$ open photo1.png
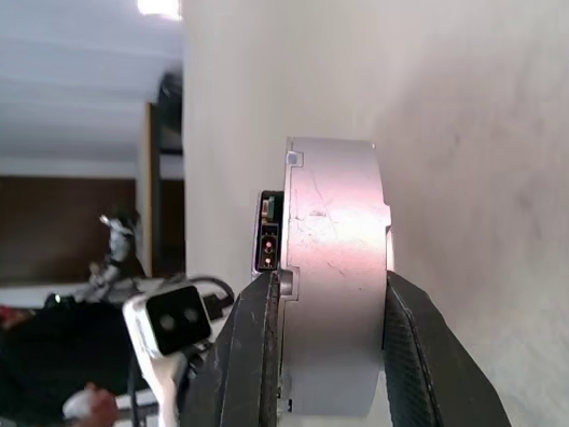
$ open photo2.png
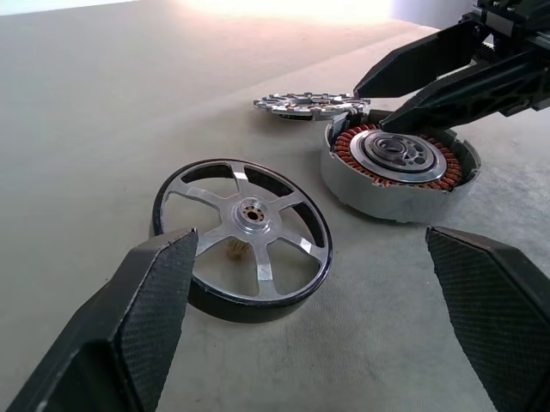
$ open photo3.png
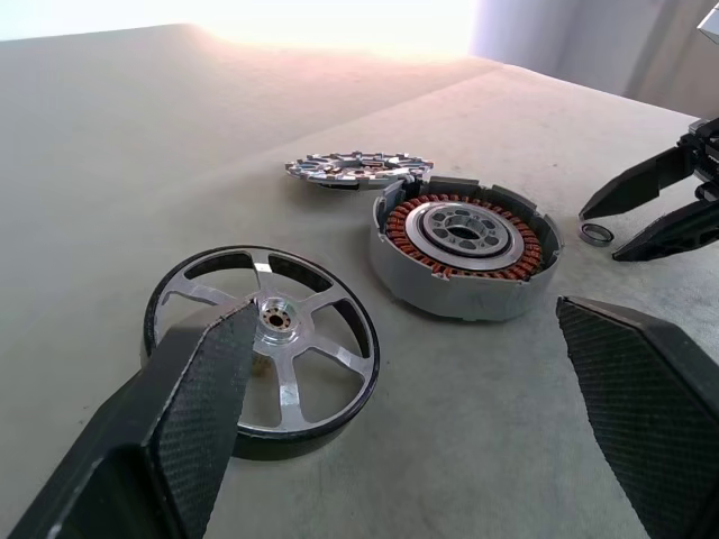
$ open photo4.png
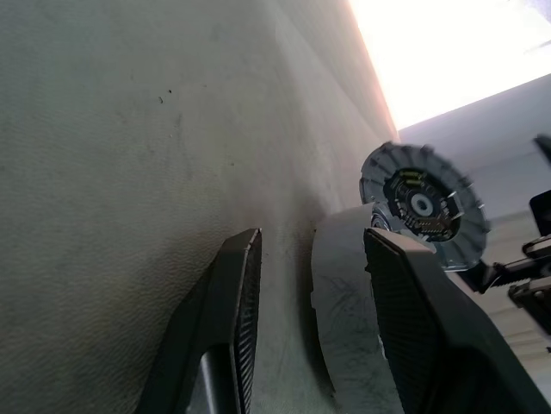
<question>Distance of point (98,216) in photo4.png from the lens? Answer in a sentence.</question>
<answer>From the lens, point (98,216) in photo4.png is about 7.6 centimetres away.</answer>
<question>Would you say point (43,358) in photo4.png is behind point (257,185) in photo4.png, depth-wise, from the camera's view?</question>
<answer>no</answer>
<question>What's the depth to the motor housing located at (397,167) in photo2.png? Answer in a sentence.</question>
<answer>The camera's distance to the motor housing located at (397,167) in photo2.png comes out to 19.5 centimetres.</answer>
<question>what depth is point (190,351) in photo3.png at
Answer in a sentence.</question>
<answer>The camera depth at point (190,351) in photo3.png is 6.9 centimetres.</answer>
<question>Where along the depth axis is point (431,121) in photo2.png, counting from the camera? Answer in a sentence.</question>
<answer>The distance from the camera to point (431,121) in photo2.png is 17.2 centimetres.</answer>
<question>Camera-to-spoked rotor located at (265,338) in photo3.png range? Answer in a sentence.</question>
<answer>The camera sees the spoked rotor located at (265,338) in photo3.png at a depth of 14.6 centimetres.</answer>
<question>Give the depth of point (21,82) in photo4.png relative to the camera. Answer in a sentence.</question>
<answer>Along the camera's viewing axis, point (21,82) in photo4.png is 7.0 centimetres out.</answer>
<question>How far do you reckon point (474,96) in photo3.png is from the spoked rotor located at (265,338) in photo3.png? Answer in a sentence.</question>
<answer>The real-world distance between point (474,96) in photo3.png and the spoked rotor located at (265,338) in photo3.png is approximately 43.9 centimetres.</answer>
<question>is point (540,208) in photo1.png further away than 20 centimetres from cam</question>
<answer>no</answer>
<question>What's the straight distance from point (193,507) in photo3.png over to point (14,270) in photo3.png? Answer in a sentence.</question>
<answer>distance from point (193,507) in photo3.png to point (14,270) in photo3.png is roughly 18.7 centimetres</answer>
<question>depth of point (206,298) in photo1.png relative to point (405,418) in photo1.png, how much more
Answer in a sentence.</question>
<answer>Point (206,298) in photo1.png is farther from the camera than point (405,418) in photo1.png by 21.9 centimetres.</answer>
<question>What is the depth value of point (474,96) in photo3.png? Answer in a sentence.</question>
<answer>The range from the camera to point (474,96) in photo3.png is 49.0 centimetres.</answer>
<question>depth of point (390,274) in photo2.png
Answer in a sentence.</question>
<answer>Relative to the camera, point (390,274) in photo2.png sits at a depth of 16.9 centimetres.</answer>
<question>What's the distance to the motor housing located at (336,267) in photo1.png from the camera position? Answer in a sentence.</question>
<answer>The motor housing located at (336,267) in photo1.png has a depth from the camera of 9.1 centimetres.</answer>
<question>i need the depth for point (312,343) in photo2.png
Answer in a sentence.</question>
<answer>Point (312,343) in photo2.png appears at a camera distance of 13.6 centimetres.</answer>
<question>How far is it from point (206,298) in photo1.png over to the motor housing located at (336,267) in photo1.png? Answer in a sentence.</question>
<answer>The distance from point (206,298) in photo1.png to the motor housing located at (336,267) in photo1.png is 21.7 centimetres.</answer>
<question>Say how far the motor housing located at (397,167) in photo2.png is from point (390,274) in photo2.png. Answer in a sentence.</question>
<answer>Measured in 3D, the distance from the motor housing located at (397,167) in photo2.png to point (390,274) in photo2.png is 6.4 centimetres.</answer>
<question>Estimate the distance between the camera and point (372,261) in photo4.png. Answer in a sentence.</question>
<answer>The distance from the camera to point (372,261) in photo4.png is 9.7 centimetres.</answer>
